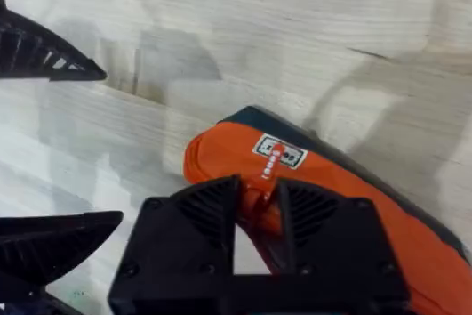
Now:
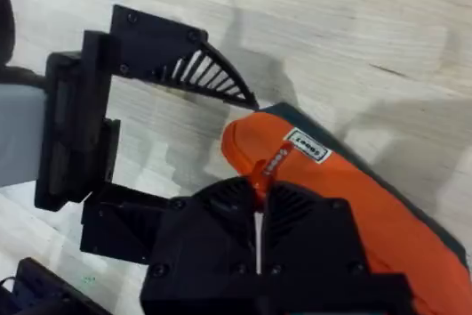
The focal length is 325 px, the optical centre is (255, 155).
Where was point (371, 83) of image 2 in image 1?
[350, 69]
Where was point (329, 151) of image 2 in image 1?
[305, 152]
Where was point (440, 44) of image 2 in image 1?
[425, 19]
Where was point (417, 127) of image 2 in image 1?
[404, 115]
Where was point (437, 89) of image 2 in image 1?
[424, 70]
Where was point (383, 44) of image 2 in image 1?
[361, 23]
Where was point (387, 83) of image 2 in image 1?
[367, 67]
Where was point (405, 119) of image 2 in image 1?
[391, 107]
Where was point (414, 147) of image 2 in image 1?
[402, 137]
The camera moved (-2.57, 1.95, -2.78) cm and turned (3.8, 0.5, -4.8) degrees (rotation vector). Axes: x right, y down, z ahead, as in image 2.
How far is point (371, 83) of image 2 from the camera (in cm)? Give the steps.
Same point in image 1: (350, 69)
Lens distortion: small
Without the rotation = (350, 69) rotated by (-3.8, -0.5, 4.8) degrees = (351, 100)
Parallax in x = 351 - 371 = -20 px
Pixels from centre = 351 - 255 = 96 px
Depth = (focal length * move right - pixels from centre * move ahead) / parallax = (325 * (-2.57) - 96 * (-2.78)) / (-20) = (-835.25 - (-266.88)) / (-20) = -568.37 / (-20) = 28.4 cm
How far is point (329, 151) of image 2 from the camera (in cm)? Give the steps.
Same point in image 1: (305, 152)
Lens distortion: small
Without the rotation = (305, 152) rotated by (-3.8, -0.5, 4.8) degrees = (301, 178)
Parallax in x = 301 - 329 = -28 px
Pixels from centre = 301 - 255 = 46 px
Depth = (focal length * move right - pixels from centre * move ahead) / parallax = (325 * (-2.57) - 46 * (-2.78)) / (-28) = (-835.25 - (-127.88)) / (-28) = -707.37 / (-28) = 25.3 cm
